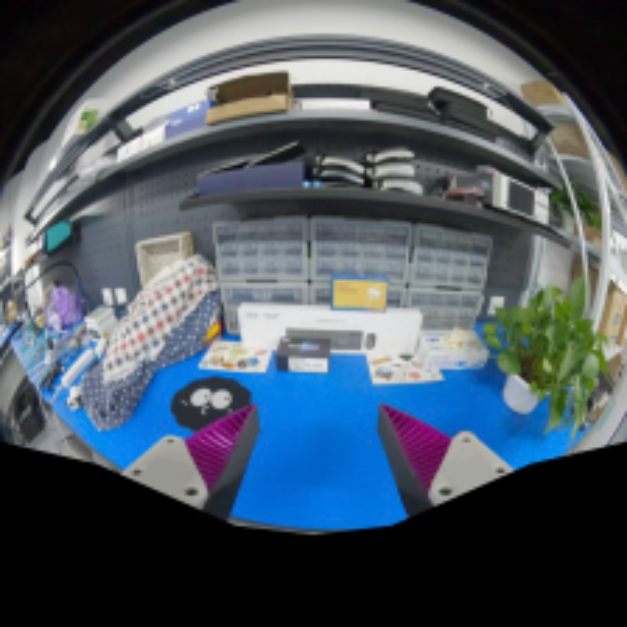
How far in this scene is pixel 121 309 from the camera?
103.4cm

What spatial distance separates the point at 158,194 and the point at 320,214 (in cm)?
68.5

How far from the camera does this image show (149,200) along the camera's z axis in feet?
2.56

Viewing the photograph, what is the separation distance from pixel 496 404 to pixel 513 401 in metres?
0.05

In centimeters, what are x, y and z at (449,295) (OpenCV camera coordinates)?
(43.1, -5.6, 69.6)

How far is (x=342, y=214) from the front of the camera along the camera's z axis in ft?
2.53

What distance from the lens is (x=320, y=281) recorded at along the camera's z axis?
711 mm

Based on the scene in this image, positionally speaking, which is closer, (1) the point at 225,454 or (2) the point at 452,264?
(1) the point at 225,454

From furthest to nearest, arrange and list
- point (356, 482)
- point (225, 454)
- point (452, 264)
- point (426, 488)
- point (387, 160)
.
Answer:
point (452, 264) > point (387, 160) > point (356, 482) > point (225, 454) > point (426, 488)

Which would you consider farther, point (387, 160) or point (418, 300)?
point (418, 300)

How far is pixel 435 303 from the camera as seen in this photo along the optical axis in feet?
2.34

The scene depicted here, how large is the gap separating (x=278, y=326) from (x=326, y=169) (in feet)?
1.49

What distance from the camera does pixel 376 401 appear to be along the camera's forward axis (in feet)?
1.80

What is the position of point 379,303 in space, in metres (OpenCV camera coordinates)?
(0.178, -0.025, 0.653)

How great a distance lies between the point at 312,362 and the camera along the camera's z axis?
64.1 centimetres

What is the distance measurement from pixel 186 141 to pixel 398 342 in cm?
91.5

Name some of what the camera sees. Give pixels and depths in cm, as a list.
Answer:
- blue worktop [309,421]: 50.1 cm

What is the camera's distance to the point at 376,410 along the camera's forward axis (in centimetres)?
52.4
